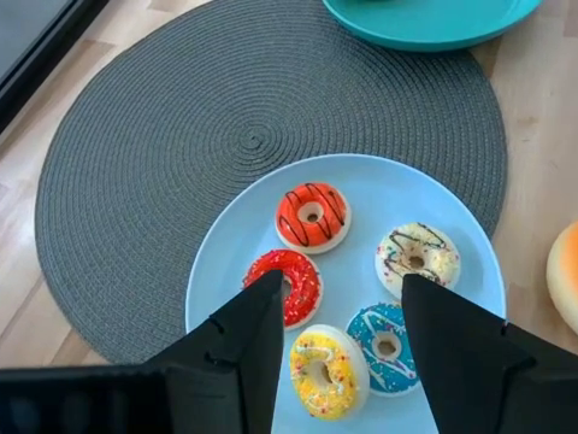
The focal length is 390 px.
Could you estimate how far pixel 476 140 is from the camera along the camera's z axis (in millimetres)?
272

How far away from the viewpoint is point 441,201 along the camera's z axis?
241mm

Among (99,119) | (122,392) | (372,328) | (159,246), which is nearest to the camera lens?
(122,392)

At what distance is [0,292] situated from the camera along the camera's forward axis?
0.991 feet

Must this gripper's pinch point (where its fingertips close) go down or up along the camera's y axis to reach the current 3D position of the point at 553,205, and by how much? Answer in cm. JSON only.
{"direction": "up", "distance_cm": 2.7}

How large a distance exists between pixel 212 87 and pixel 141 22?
13.4 centimetres

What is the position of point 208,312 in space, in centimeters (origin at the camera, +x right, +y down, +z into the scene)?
(-4.9, 6.0, 24.6)

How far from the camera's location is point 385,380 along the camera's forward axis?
200 millimetres

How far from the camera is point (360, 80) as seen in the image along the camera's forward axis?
1.043 feet

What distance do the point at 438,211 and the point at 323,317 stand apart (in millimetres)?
99

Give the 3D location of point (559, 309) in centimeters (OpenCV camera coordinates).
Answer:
(15.1, 5.1, 20.6)

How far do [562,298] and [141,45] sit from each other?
1.343 ft

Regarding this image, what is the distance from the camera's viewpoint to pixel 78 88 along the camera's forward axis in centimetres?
38.3

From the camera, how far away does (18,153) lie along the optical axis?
36.2 centimetres

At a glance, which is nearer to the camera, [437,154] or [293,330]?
[293,330]

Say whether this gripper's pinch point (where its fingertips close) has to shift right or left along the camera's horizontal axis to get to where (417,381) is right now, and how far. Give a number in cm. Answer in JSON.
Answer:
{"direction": "right", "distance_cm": 5.0}

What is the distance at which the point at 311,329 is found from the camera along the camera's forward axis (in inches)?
8.18

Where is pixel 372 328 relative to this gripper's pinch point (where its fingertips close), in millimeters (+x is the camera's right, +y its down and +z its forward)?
(30, 42, 104)

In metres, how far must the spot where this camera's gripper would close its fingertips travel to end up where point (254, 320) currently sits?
0.041

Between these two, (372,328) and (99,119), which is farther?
(99,119)

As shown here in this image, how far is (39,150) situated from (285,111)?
22.4 centimetres

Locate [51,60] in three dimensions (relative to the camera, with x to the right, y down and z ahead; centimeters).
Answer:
(-23.7, -15.6, 40.2)

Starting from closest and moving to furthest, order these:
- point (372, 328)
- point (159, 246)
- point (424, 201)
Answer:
point (372, 328) → point (424, 201) → point (159, 246)

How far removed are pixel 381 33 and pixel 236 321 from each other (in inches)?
12.57

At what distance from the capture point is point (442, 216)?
24.1 centimetres

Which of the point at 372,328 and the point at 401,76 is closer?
the point at 372,328

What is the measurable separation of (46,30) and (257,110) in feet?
0.834
